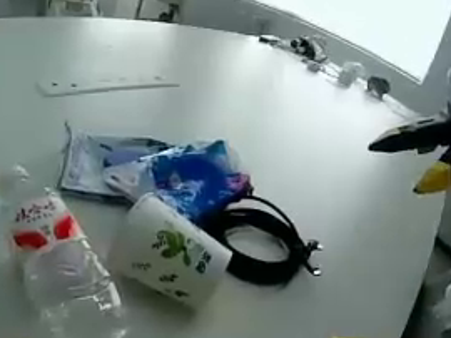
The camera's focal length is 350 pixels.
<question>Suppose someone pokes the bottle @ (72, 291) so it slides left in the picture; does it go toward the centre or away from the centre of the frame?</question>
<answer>Away from the centre.</answer>
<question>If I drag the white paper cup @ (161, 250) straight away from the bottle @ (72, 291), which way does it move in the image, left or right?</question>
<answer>Right.</answer>
